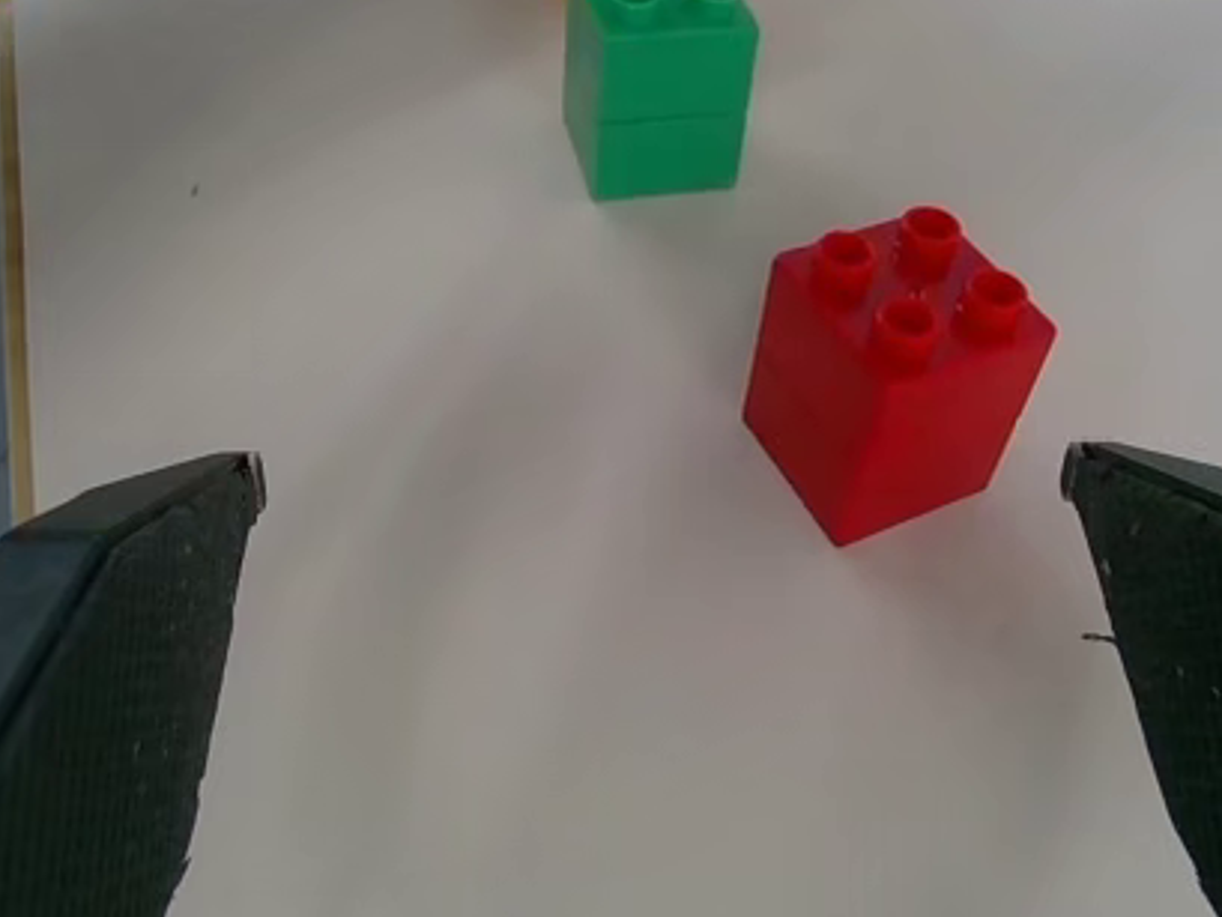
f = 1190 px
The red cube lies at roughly 169 mm from the camera.
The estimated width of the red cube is 50 mm.
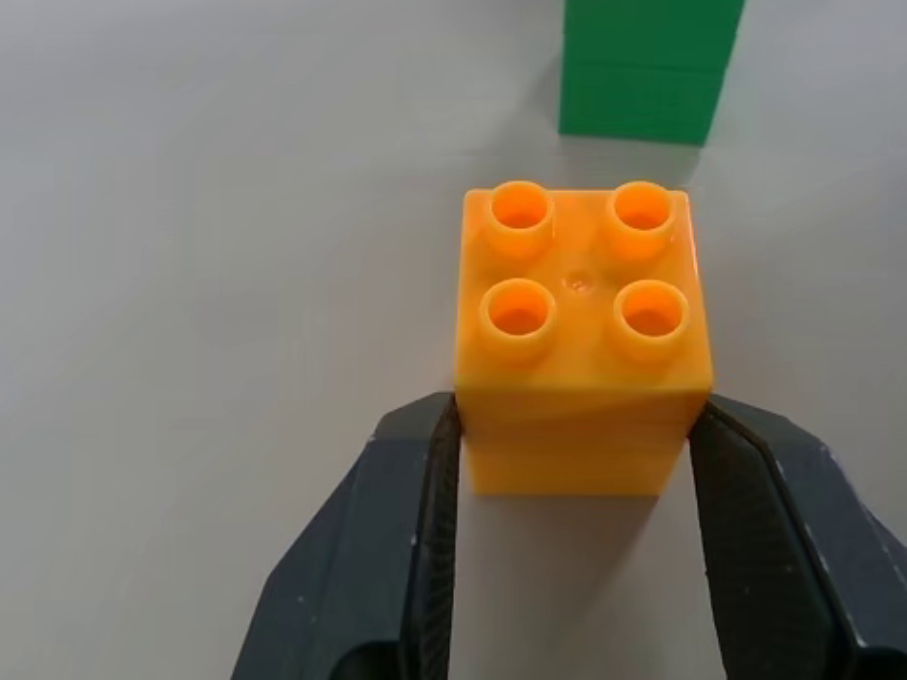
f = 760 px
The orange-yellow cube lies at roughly 94 mm from the camera.
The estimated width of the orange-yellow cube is 31 mm.
